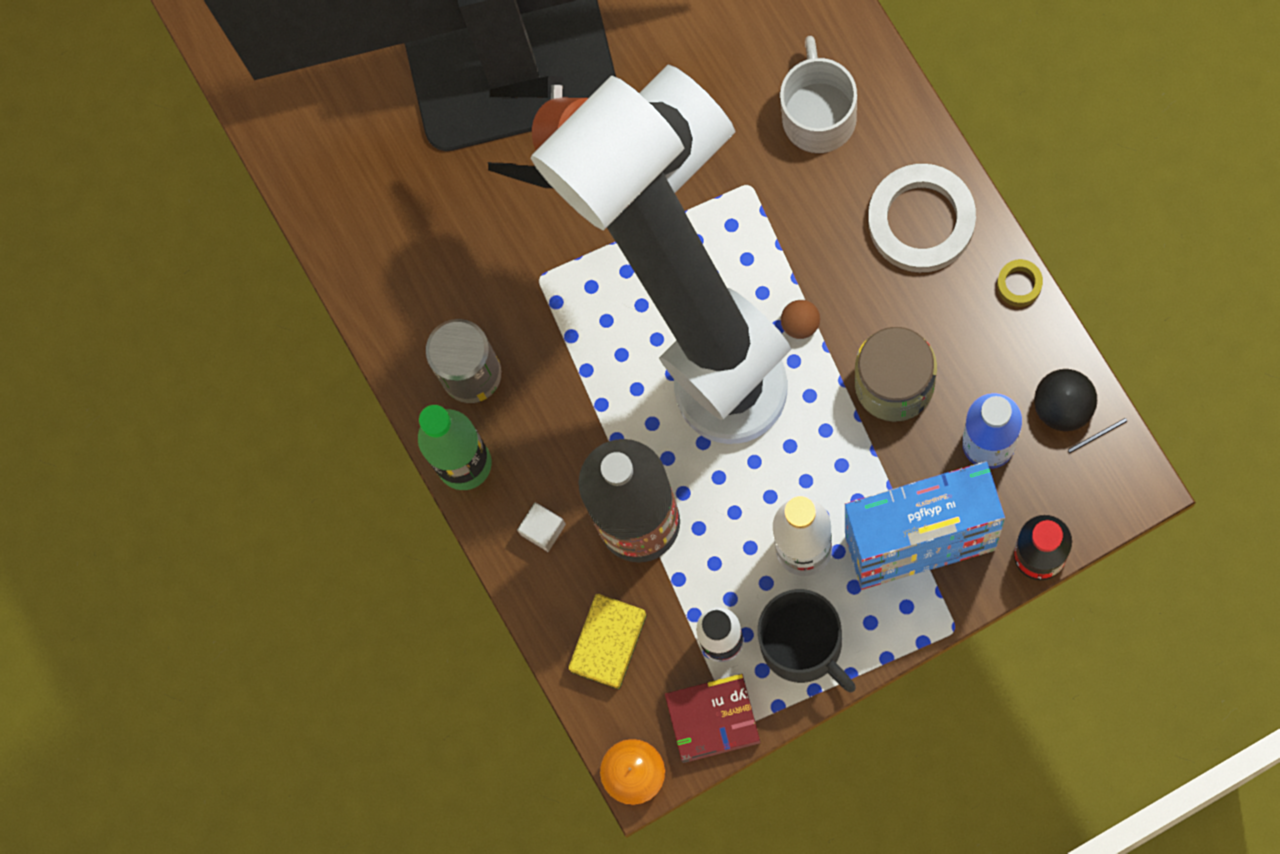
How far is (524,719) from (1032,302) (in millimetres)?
1141

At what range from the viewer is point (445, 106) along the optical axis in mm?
3220

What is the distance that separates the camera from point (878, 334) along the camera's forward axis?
3.04 m

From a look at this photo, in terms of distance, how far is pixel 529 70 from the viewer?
10.454 ft

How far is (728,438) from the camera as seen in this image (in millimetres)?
3101

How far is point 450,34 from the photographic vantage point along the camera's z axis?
10.620 feet

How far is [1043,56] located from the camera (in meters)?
4.10

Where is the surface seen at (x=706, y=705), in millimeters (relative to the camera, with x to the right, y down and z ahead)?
(70, 291, 3049)

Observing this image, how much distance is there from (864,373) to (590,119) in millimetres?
607

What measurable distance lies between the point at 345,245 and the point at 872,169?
1.916 feet

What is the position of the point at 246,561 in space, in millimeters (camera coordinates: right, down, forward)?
(-545, 186, 4034)

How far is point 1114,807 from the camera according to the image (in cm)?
388.2

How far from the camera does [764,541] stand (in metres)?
3.11

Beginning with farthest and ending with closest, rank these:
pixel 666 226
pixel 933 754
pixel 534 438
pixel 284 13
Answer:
pixel 933 754 > pixel 534 438 > pixel 284 13 > pixel 666 226

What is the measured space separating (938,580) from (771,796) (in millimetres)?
907

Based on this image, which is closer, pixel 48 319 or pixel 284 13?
pixel 284 13

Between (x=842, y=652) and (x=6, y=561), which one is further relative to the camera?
(x=6, y=561)
